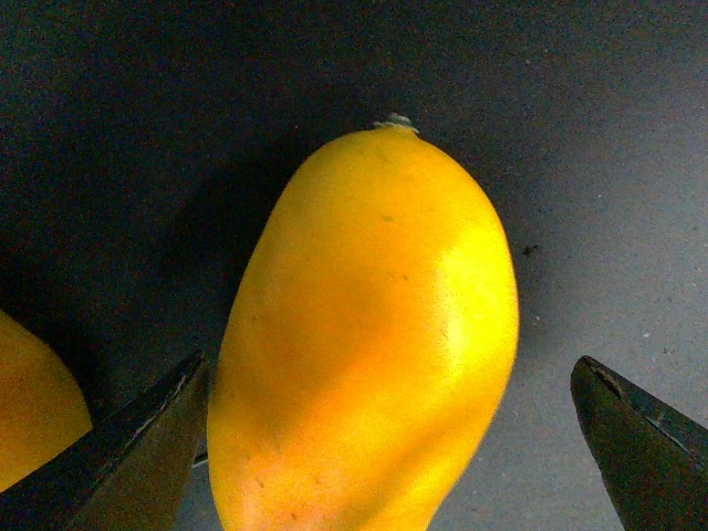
Prompt: Give the pixel coordinates of a yellow-orange mango. Write "null" for anything that's not in the picture.
Response: [365, 321]

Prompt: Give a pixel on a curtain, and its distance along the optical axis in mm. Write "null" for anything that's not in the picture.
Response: null

